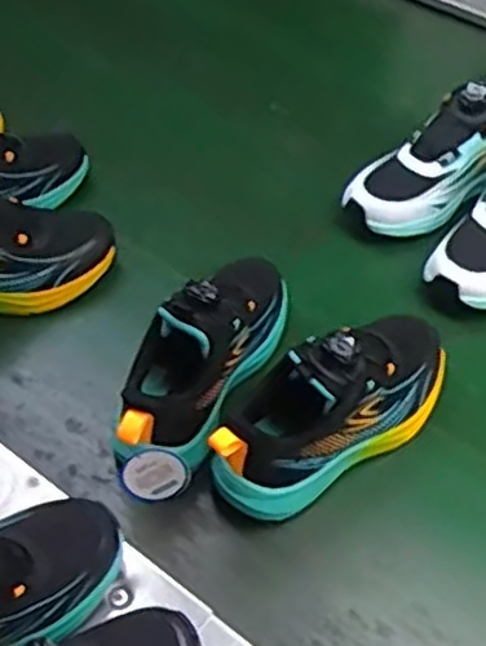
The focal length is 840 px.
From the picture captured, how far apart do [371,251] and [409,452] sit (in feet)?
0.72

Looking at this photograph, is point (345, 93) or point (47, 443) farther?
point (345, 93)

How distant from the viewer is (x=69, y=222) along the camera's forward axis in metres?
0.74

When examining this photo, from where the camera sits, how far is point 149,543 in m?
0.59

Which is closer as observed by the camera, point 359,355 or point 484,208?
point 359,355

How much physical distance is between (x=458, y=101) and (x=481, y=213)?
0.359 ft

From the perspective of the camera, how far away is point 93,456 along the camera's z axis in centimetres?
63.1

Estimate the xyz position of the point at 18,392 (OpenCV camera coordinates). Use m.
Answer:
(-0.182, 0.056, 0.673)

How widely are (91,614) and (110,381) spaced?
198 millimetres

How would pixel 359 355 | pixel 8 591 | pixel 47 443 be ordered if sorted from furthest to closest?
pixel 47 443 → pixel 359 355 → pixel 8 591

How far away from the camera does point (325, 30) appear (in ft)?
5.42

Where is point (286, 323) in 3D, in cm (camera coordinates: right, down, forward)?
(3.6, 0.1, 71.2)

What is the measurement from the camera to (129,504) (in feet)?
2.01

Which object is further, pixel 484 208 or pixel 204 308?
pixel 484 208

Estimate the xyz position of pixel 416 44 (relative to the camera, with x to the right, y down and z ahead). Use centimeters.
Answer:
(25.7, -41.3, 131.1)

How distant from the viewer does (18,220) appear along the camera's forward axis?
2.329 ft

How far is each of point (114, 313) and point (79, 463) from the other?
142 mm

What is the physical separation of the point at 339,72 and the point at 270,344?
1.12 m

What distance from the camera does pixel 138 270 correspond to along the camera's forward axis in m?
0.74

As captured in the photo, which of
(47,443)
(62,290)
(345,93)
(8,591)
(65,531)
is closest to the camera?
(8,591)

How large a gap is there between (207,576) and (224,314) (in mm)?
186

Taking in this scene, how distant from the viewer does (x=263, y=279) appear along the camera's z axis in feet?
2.26

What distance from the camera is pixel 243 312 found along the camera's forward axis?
0.64 m
